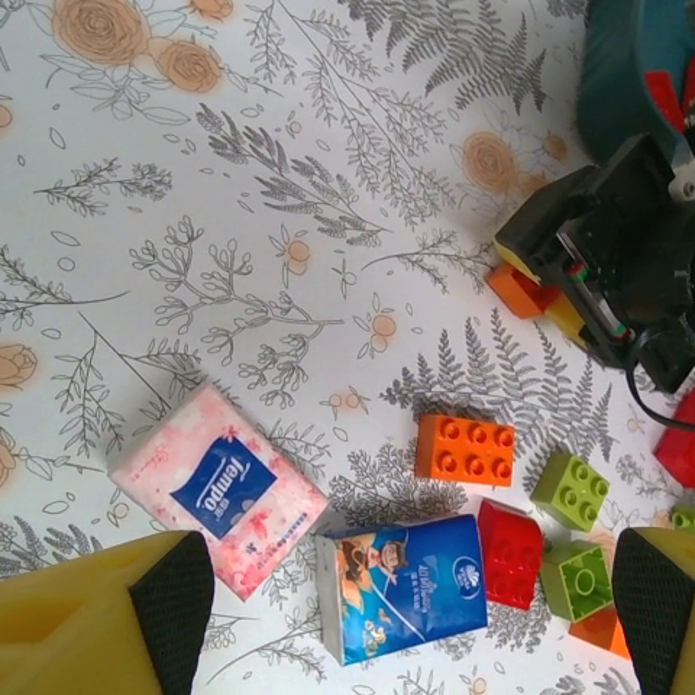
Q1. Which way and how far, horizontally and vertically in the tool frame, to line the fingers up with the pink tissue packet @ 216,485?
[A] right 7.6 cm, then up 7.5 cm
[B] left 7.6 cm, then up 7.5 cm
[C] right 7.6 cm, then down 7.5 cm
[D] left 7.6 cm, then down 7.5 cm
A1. D

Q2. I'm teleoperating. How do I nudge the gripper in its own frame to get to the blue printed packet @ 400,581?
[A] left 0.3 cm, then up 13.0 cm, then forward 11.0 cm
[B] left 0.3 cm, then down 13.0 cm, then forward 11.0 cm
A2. B

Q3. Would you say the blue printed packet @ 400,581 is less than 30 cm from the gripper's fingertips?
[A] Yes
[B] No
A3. A

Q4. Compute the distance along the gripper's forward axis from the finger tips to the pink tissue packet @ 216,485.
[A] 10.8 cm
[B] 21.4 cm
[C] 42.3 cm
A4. A

